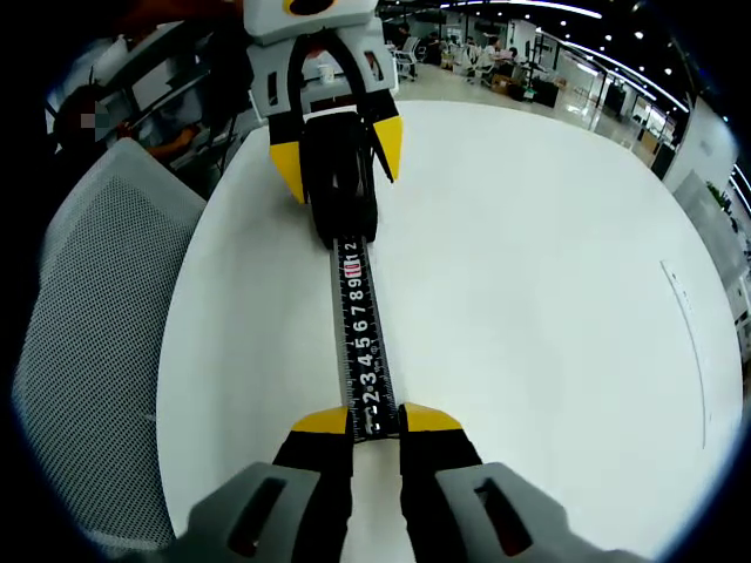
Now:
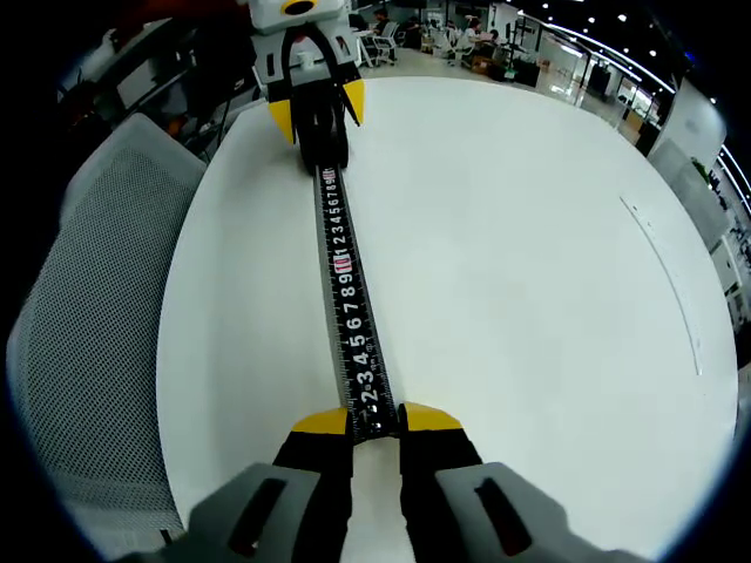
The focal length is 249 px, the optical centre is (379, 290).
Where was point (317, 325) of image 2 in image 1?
hidden
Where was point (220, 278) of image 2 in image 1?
[218, 382]
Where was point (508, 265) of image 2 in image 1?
[557, 392]
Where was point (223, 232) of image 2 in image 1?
[219, 315]
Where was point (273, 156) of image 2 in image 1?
[281, 205]
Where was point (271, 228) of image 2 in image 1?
[277, 324]
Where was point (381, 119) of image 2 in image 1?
[414, 160]
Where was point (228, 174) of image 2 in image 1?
[227, 222]
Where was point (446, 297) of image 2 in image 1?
[487, 441]
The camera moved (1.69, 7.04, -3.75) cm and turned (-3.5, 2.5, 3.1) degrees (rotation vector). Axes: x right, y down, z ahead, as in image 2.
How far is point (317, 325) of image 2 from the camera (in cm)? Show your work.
Same point in image 1: hidden, so can't triangulate
Depth by eye ≈ 15.1 cm
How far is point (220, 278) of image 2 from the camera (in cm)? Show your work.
Same point in image 1: (218, 382)
Lens distortion: too large to triangulate
Depth by eye ≈ 17.2 cm
